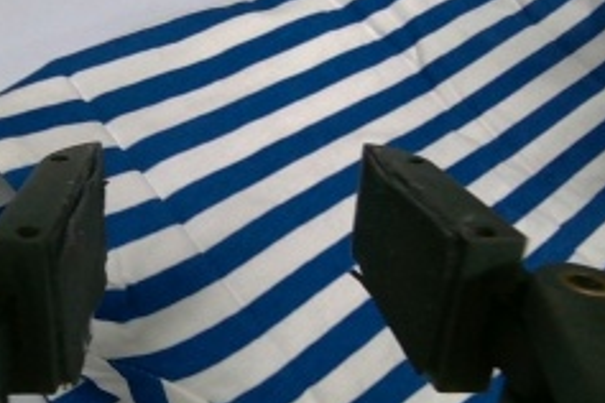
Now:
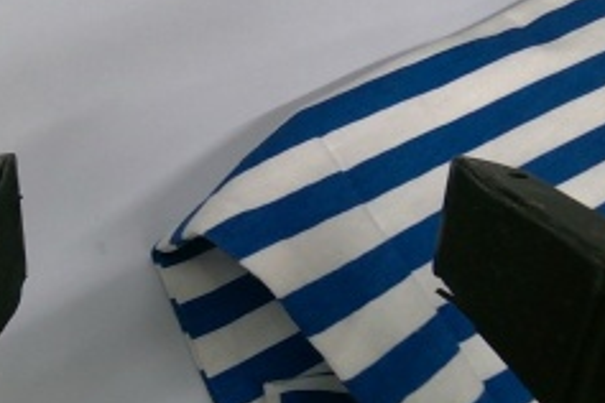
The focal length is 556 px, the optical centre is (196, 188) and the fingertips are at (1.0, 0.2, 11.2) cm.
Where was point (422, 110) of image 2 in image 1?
[158, 59]
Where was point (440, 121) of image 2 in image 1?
[173, 66]
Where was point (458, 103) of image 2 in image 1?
[189, 53]
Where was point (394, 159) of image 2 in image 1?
[132, 92]
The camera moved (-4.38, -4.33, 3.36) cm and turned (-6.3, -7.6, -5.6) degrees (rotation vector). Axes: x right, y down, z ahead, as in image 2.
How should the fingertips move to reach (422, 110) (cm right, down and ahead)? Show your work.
Match in image 1: (158, 59)
Lens distortion: small
Without the rotation = (158, 59) rotated by (6.3, 7.6, 5.6) degrees = (248, -7)
Disparity in x = 248 − 422 = -174 px
Pixels from centre = 248 − 196 = 52 px
Depth = (focal length × move right − pixels from centre × move ahead) ÷ disparity = (556 × (-4.38) − 52 × 3.36) ÷ (-174) = (-2435.28 − 174.72) ÷ (-174) = -2610 ÷ (-174) = 15.0 cm
Right of the camera = (x − centre x) × depth ÷ focal length = (422 − 196) × 15.0 ÷ 556 = 6.1 cm
Down from the camera = (y − centre y) × depth ÷ focal length = (110 − 188) × 15.0 ÷ 556 = -2.1 cm
From the fingertips = (right, down, depth) − fingertips = (6.1, -2.1, 15.0) − (1.0, 0.2, 11.2) = (5.1, -2.3, 3.8) cm
Between the fingers? no
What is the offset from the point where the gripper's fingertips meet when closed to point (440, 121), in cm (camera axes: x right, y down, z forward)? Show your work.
Match in image 1: (173, 66)
Lens distortion: small
Without the rotation = (173, 66) rotated by (6.3, 7.6, 5.6) degrees = (263, 1)
Disparity in x = 263 − 440 = -177 px
Pixels from centre = 263 − 196 = 67 px
Depth = (focal length × move right − pixels from centre × move ahead) ÷ disparity = (556 × (-4.38) − 67 × 3.36) ÷ (-177) = (-2435.28 − 225.12) ÷ (-177) = -2660.4 ÷ (-177) = 15.0 cm
Right of the camera = (x − centre x) × depth ÷ focal length = (440 − 196) × 15.0 ÷ 556 = 6.6 cm
Down from the camera = (y − centre y) × depth ÷ focal length = (121 − 188) × 15.0 ÷ 556 = -1.8 cm
From the fingertips = (right, down, depth) − fingertips = (6.6, -1.8, 15.0) − (1.0, 0.2, 11.2) = (5.6, -2.0, 3.8) cm
Between the fingers? no
